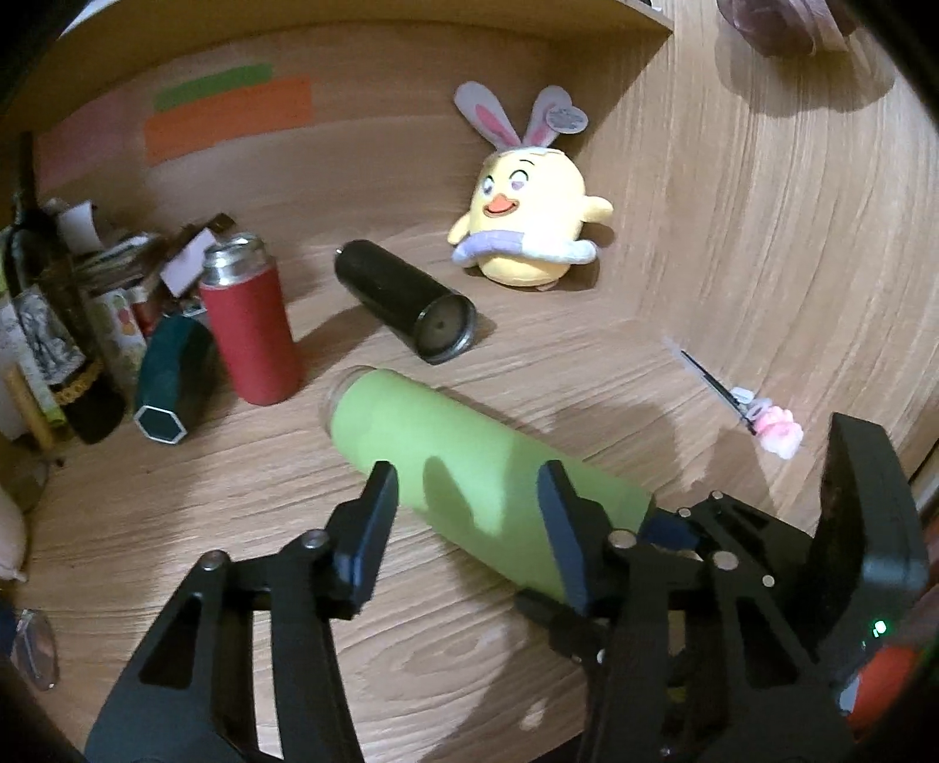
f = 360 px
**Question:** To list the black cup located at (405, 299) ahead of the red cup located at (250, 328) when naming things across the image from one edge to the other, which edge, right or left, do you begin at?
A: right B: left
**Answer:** A: right

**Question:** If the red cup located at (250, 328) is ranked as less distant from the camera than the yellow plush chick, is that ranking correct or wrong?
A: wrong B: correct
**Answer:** B: correct

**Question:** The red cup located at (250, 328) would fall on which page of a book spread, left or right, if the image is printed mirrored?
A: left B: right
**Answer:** B: right

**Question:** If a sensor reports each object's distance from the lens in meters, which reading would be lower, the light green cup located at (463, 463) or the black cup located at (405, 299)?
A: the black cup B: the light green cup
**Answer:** B: the light green cup

